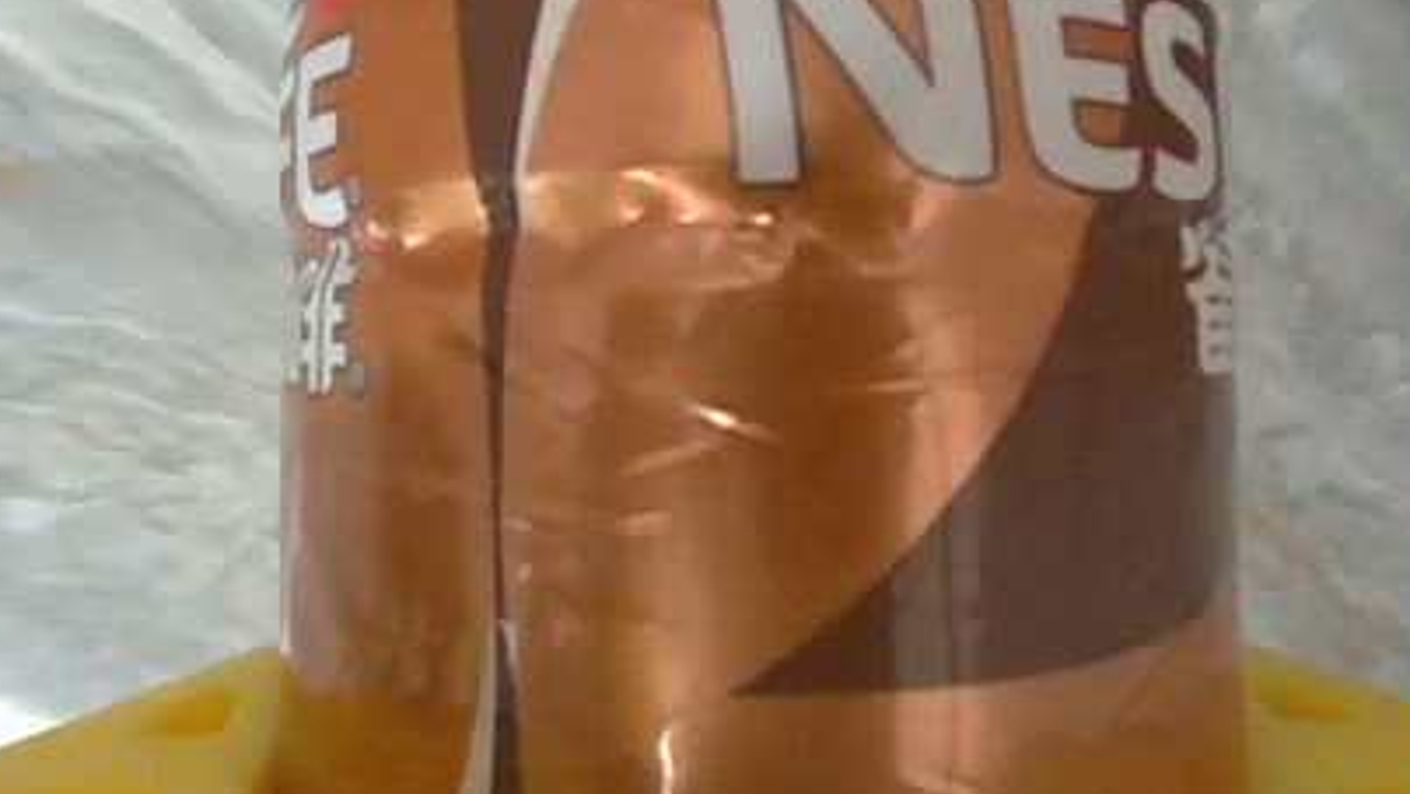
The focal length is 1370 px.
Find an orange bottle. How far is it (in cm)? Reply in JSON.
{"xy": [764, 645], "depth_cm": 5.8}
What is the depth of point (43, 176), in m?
0.155
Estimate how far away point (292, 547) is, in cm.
7.3
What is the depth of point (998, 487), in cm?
6.0
